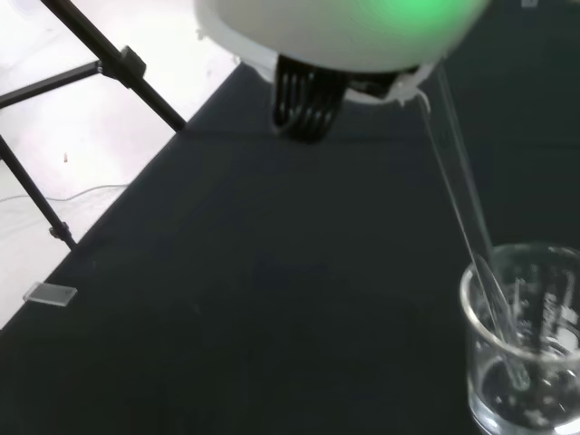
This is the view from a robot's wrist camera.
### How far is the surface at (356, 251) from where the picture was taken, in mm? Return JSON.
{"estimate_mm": 428}

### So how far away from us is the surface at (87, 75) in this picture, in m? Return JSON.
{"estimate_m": 0.612}

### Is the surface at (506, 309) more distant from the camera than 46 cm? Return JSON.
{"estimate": false}

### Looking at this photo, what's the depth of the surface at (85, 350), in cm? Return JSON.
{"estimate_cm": 41.1}

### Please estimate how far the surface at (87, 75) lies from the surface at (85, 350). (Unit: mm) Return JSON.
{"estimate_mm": 332}

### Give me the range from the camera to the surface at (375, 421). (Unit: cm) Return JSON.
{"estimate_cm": 32.3}

